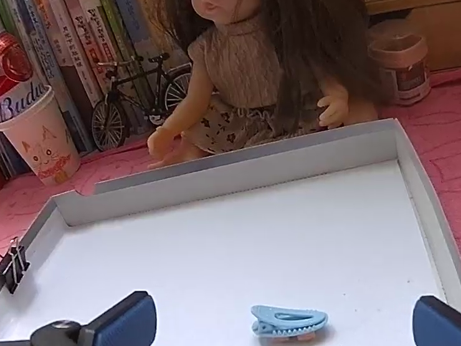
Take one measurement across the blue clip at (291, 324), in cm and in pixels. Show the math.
True size ≈ 3.3 cm
Edges: (257, 321), (322, 327)
Size in pixels = √((322 - 257)² + (327 - 321)²) = 65 px
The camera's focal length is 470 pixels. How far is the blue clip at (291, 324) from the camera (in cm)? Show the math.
Distance = focal length × true size / size in pixels = 470 × 3.3 / 65 = 23.9 cm
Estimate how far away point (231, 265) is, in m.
0.291
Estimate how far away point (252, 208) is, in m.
0.339
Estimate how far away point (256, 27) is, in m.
0.369
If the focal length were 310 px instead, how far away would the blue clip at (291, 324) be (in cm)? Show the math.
Distance = focal length × true size / size in pixels = 310 × 3.3 / 65 = 15.7 cm
